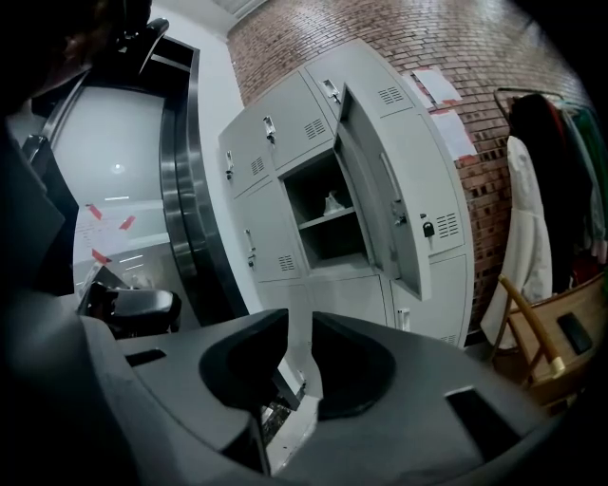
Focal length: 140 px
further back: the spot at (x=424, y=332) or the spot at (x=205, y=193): spot at (x=205, y=193)
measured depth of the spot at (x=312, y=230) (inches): 30.2
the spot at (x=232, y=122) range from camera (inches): 24.4
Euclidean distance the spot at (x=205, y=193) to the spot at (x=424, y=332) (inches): 44.6
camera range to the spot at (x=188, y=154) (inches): 22.1
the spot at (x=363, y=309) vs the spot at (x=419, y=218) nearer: spot at (x=419, y=218)
